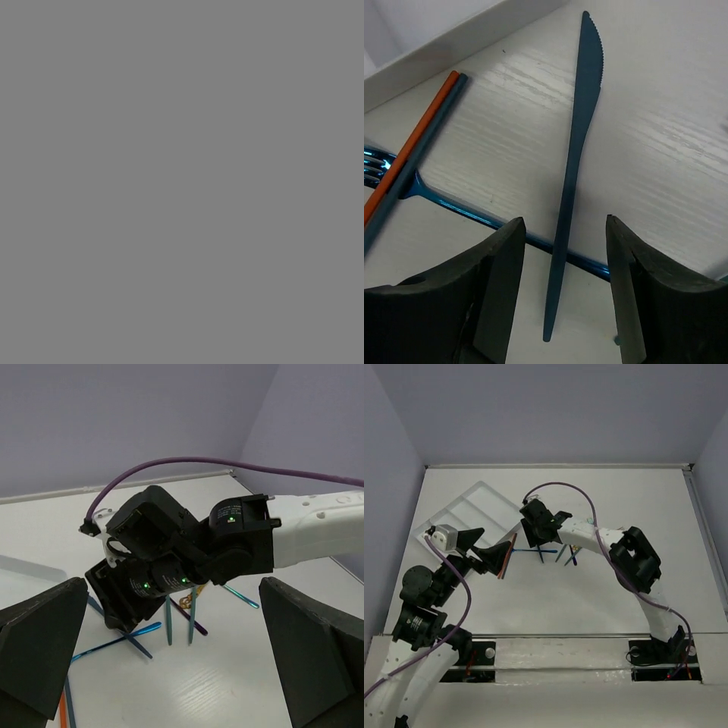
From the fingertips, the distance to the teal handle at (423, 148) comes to 9.1 cm.
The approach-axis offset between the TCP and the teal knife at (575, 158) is 3.8 cm.
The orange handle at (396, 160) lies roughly 10.2 cm from the fingertips.
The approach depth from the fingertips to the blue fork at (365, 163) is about 3.7 cm.
